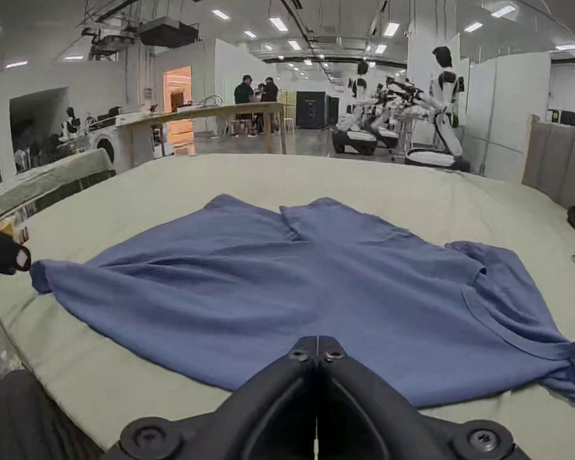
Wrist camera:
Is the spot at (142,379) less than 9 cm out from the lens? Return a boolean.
false
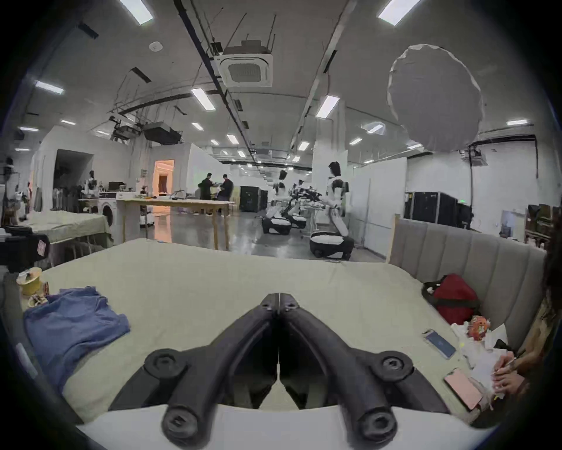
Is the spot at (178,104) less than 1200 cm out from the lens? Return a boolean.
true
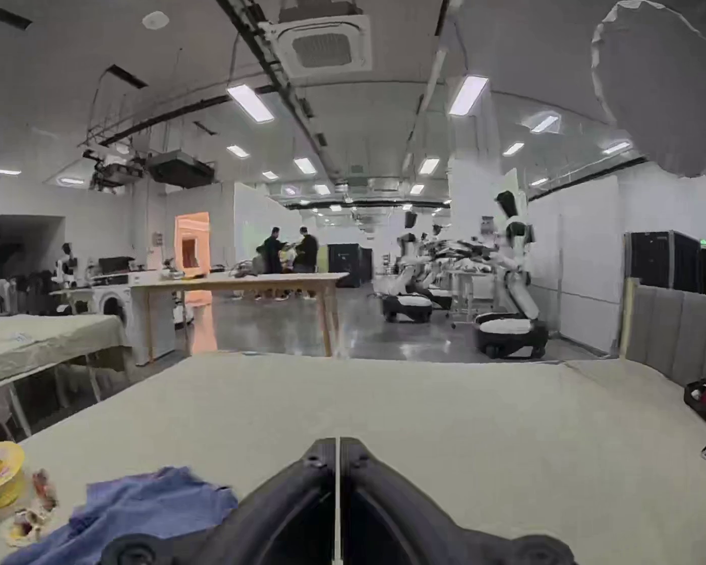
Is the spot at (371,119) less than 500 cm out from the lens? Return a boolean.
false
